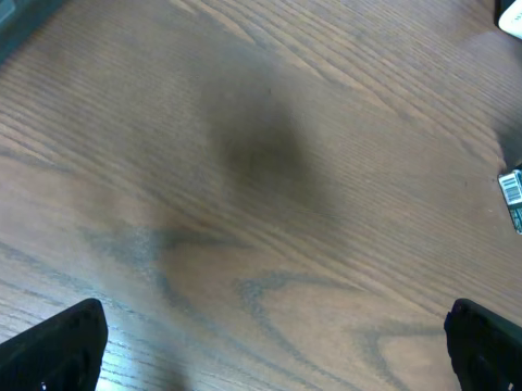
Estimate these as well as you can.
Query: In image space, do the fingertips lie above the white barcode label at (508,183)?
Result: No.
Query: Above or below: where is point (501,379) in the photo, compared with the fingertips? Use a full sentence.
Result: In the photo, point (501,379) is below the fingertips.
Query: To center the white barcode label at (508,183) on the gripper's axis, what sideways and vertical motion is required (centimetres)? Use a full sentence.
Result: The sideways and vertical offset from the gripper's axis to the white barcode label at (508,183) is 24.9 centimetres right and 7.9 centimetres down.
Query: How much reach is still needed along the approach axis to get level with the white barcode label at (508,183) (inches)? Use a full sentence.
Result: The white barcode label at (508,183) lies ahead of the gripper tips, along the gripper axis, by 10.6 inches.
